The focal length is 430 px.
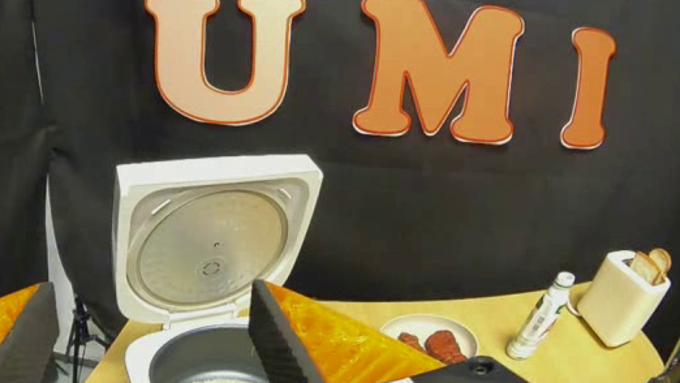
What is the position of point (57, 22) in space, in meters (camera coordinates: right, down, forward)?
(-0.644, -0.454, 0.736)

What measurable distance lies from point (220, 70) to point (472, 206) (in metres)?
0.62

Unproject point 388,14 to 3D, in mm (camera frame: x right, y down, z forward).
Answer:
(120, -370, 750)

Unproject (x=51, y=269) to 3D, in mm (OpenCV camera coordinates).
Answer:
(-752, 280, 927)

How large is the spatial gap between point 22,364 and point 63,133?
3.138 feet

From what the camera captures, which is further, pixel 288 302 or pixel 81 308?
pixel 81 308

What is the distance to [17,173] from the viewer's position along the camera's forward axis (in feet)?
2.32

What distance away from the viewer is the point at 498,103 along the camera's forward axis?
2.642 ft

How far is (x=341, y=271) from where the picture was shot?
89.6cm

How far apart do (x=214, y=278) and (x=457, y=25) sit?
68.6 cm

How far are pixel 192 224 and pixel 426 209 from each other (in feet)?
1.82

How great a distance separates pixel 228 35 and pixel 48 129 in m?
0.52

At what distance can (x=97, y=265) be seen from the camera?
3.103 ft

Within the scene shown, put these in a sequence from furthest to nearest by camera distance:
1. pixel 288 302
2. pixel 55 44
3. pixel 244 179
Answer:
pixel 55 44 → pixel 244 179 → pixel 288 302

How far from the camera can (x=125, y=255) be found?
1.288 ft

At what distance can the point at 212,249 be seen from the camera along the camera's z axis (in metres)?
0.47

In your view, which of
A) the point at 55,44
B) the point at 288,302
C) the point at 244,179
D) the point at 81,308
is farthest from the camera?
the point at 81,308

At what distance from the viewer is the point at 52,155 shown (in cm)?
83.1

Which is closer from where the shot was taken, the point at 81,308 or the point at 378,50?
the point at 378,50

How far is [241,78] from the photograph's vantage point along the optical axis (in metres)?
0.81

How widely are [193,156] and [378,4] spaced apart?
1.742 feet

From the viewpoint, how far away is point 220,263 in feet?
1.61

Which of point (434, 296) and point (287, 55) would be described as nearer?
point (287, 55)
